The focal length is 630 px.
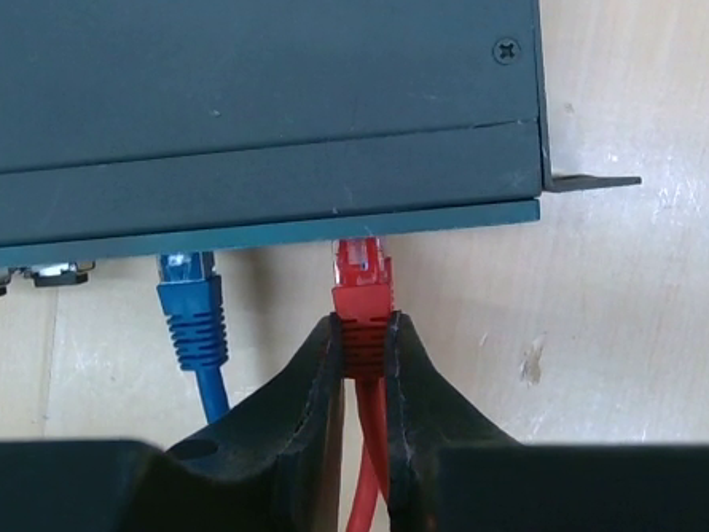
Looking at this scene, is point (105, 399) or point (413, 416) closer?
point (413, 416)

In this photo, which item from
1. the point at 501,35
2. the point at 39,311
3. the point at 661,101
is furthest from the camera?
the point at 39,311

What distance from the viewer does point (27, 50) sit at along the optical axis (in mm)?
136

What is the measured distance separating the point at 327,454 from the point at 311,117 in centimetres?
7.9

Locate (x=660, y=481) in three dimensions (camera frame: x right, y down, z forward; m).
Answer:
(0.016, 0.011, 0.032)

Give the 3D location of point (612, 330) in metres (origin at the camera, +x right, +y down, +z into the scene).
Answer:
(0.073, 0.018, 0.175)

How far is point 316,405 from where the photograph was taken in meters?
0.093

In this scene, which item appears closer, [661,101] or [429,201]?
[429,201]

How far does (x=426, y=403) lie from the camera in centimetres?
9.1

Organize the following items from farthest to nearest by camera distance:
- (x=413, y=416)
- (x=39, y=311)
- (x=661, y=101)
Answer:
1. (x=39, y=311)
2. (x=661, y=101)
3. (x=413, y=416)

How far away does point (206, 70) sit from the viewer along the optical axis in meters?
0.133

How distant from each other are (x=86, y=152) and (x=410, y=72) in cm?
7.1

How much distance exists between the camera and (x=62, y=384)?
0.634 feet

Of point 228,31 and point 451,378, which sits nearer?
point 228,31

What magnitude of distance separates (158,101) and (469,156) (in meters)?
0.067

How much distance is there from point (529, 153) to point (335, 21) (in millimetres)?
49

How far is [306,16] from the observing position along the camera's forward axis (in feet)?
0.425

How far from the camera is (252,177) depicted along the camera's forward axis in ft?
0.440

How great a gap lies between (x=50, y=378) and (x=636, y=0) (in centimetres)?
19.9

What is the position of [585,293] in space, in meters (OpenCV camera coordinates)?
(0.065, 0.008, 0.174)

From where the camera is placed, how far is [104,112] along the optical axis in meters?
0.136

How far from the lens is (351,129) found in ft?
0.429

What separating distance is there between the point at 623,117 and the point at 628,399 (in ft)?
0.263
